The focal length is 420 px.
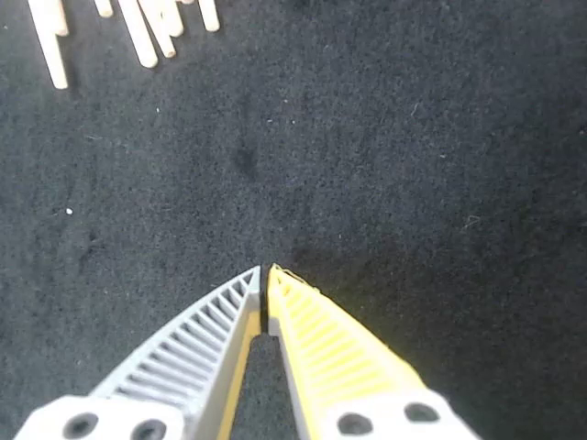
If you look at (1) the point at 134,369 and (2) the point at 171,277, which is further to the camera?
(2) the point at 171,277

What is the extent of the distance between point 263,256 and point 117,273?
2.23 inches

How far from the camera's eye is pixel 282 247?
0.498ft

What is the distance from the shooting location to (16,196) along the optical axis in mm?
167

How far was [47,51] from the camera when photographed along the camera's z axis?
16.9cm

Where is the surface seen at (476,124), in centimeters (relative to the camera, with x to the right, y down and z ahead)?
(6.7, -3.1, 14.6)

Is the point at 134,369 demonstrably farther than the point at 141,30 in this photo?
No

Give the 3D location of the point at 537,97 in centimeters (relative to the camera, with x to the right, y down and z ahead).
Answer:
(8.7, -4.0, 14.4)

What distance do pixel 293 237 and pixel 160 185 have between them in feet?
0.179

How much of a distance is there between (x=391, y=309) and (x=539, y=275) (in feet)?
0.166

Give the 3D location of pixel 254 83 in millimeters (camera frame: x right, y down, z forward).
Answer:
(-11, -49, 157)

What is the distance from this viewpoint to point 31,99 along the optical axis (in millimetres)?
169

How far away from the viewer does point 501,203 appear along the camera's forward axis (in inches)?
5.65

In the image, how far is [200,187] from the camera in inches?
6.18

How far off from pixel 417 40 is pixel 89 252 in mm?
145

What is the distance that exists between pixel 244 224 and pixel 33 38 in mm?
117

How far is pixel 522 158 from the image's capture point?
143 mm

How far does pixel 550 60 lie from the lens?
14.3 cm

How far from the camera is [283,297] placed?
11.8 cm

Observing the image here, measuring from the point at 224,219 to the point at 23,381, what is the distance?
10.2 centimetres

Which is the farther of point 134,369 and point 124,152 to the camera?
point 124,152
